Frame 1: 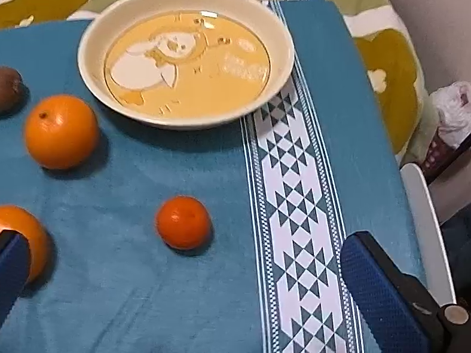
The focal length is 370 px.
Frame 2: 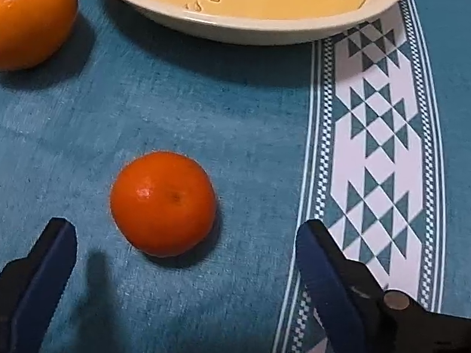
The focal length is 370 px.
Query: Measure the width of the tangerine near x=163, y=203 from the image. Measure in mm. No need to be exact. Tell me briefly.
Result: About 36 millimeters across.
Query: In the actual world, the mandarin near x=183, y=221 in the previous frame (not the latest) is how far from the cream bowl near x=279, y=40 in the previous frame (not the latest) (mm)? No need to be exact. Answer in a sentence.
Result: It's about 205 millimeters.
